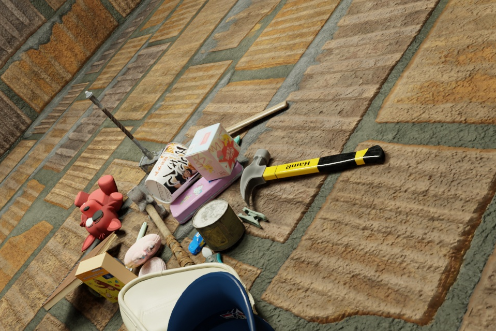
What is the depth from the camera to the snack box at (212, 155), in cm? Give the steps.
Edge pixels: (196, 132), (231, 173)
True size across the line of sight ≈ 13.0 cm
Size in the image = √((231 − 196)² + (173 − 132)²) = 54 px
Focal length ≈ 470 px
Distance from the camera = focal length × true size / size in the image = 470 × 13.0 / 54 = 113.1 cm
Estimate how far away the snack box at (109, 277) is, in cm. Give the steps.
Edge pixels: (77, 268), (117, 300)
True size across the line of sight ≈ 12.1 cm
Size in the image = √((117 − 77)² + (300 − 268)²) = 51 px
Distance from the camera = focal length × true size / size in the image = 470 × 12.1 / 51 = 111.5 cm
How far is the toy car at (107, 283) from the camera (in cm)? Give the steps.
Edge pixels: (119, 259), (99, 293)
True size across the line of sight ≈ 10.0 cm
Size in the image = √((119 − 99)² + (293 − 259)²) = 39 px
Distance from the camera = focal length × true size / size in the image = 470 × 10.0 / 39 = 120.5 cm
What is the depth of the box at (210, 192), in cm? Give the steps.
Edge pixels: (173, 217), (238, 162)
True size across the line of sight ≈ 21.3 cm
Size in the image = √((238 − 173)² + (217 − 162)²) = 85 px
Distance from the camera = focal length × true size / size in the image = 470 × 21.3 / 85 = 117.8 cm
